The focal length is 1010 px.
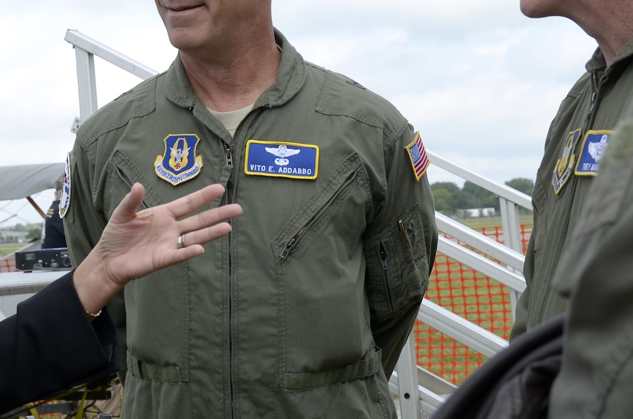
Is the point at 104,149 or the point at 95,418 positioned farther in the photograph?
the point at 95,418

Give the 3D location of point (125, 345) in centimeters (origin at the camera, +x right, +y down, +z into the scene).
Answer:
(-61, 43, 320)

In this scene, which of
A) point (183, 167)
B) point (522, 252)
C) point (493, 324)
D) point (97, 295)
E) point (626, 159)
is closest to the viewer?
point (626, 159)

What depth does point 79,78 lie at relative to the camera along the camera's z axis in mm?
4348

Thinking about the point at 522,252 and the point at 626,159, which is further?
the point at 522,252

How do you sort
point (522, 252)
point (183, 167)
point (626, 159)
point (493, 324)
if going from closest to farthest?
1. point (626, 159)
2. point (183, 167)
3. point (522, 252)
4. point (493, 324)

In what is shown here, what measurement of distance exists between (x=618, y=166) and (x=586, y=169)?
1241 mm

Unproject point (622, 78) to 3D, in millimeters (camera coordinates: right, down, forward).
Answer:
(654, -283, 2217)

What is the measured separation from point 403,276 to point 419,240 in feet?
0.43

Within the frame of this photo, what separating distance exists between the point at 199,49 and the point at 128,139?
350 mm

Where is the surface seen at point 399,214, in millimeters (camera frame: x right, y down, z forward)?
(249, 13, 3080)

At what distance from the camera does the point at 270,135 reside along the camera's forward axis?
293 cm

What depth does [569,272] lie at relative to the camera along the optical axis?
3.17 ft

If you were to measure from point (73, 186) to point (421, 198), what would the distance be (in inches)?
43.2

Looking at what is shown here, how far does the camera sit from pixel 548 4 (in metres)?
2.37

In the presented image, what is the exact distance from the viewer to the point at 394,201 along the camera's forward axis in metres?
3.07

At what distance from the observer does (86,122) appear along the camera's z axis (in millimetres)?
3222

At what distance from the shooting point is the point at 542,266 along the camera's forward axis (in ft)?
7.43

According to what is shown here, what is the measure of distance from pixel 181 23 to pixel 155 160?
426 millimetres

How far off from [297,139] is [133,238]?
684mm

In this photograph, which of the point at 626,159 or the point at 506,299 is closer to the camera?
the point at 626,159

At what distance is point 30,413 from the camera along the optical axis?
6770 mm

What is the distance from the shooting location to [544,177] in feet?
8.29
